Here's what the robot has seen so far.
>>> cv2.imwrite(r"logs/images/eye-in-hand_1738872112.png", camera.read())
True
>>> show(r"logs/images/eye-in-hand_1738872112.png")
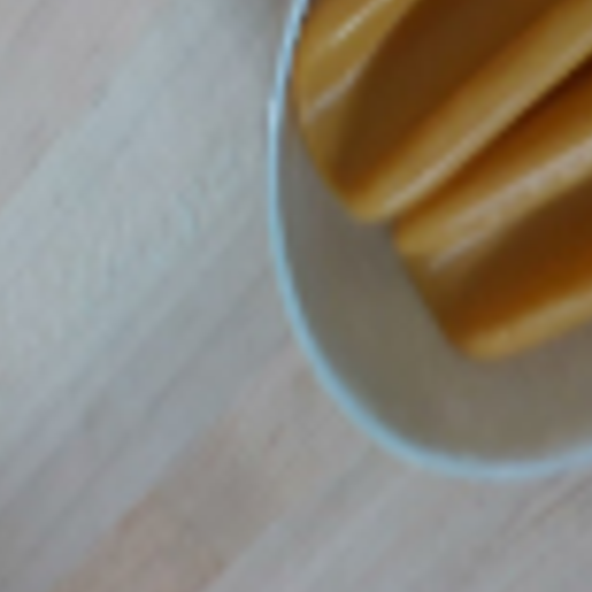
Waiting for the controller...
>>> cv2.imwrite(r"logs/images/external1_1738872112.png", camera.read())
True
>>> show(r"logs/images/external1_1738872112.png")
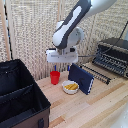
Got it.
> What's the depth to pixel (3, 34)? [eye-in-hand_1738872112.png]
~0.185 m.
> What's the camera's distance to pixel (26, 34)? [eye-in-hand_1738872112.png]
~0.185 m.
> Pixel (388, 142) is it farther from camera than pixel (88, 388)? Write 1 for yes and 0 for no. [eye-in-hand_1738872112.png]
0
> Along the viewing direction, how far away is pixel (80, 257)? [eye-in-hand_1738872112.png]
~0.210 m.
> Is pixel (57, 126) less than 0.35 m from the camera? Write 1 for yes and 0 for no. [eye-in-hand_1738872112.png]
1
